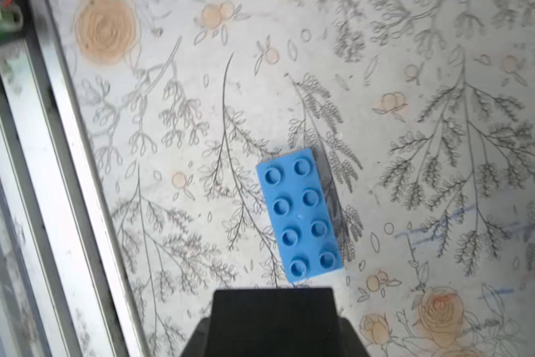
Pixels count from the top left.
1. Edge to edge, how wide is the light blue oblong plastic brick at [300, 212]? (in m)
0.032 meters
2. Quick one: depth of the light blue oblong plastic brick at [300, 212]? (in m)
0.178 meters
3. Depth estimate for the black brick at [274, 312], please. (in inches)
3.1 inches
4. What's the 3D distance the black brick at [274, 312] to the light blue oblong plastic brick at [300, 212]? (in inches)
3.9 inches
